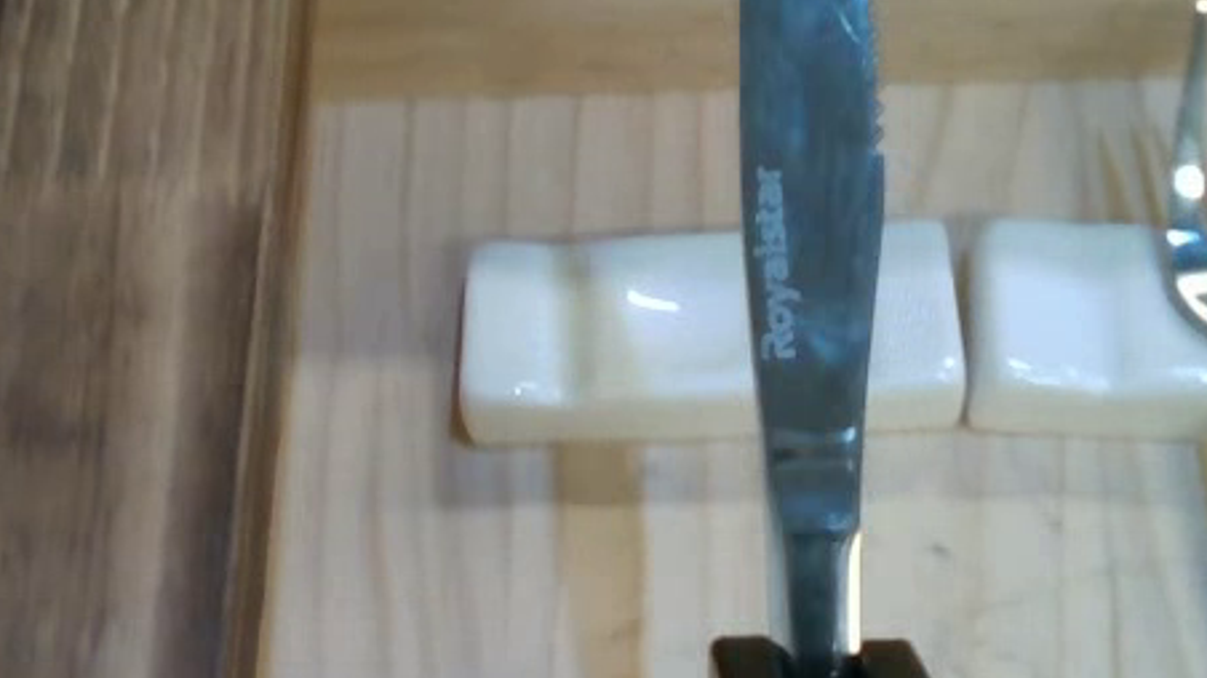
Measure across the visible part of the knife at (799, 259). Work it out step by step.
True size ≈ 1.3 cm
Edges: (745, 261), (876, 257)
Size in the image = √((876 − 745)² + (261 − 257)²) = 131 px
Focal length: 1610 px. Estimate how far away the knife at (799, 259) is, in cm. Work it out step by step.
Distance = focal length × true size ÷ size in the image = 1610 × 1.3 ÷ 131 = 16.0 cm
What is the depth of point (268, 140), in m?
0.262
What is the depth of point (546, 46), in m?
0.363
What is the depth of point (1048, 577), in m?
0.333
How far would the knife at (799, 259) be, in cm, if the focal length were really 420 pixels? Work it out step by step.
Distance = focal length × true size ÷ size in the image = 420 × 1.3 ÷ 131 = 4.2 cm
